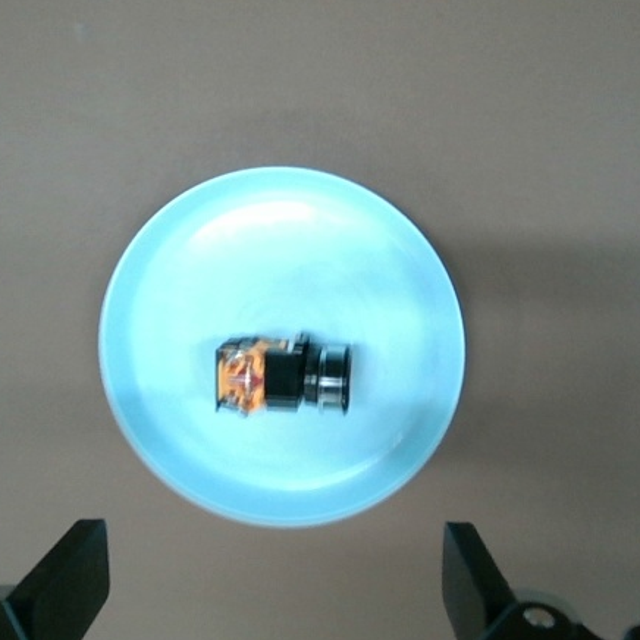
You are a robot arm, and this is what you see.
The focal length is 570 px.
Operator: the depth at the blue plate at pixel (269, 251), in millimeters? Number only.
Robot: 288
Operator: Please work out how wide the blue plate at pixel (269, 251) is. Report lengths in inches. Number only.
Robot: 7.3
